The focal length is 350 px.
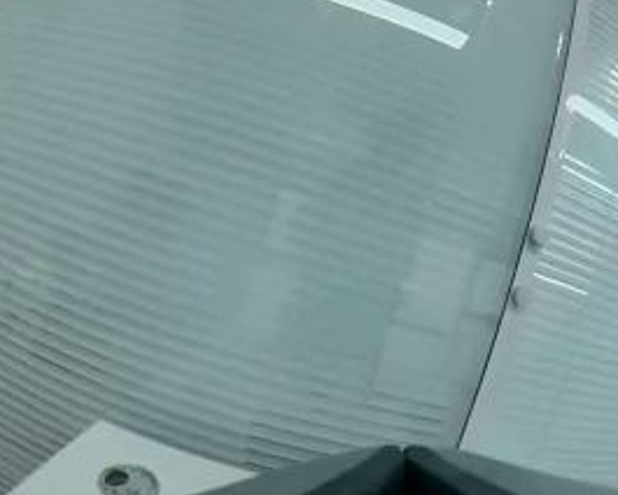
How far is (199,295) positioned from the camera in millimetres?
469

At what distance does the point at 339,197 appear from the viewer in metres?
0.464

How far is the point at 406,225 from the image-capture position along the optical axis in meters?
0.459

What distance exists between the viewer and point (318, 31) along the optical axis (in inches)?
18.50

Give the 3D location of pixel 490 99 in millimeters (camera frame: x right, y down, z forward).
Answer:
(260, -228, 456)

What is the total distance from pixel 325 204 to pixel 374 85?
18.2cm

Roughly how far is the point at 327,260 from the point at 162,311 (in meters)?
0.232

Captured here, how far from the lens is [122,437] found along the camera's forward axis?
0.392 m

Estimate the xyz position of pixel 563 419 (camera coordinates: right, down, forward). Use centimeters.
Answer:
(40.5, 28.7, 43.8)

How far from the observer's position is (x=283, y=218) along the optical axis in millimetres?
467

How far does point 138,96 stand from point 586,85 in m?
0.700

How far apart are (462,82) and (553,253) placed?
295mm

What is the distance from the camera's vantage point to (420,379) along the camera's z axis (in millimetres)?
454

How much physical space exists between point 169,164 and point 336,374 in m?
0.360

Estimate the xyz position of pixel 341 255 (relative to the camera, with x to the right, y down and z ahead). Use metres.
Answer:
(0.042, 0.011, 0.463)

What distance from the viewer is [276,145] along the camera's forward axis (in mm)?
469

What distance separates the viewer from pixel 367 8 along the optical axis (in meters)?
0.467

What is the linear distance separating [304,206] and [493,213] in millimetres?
267
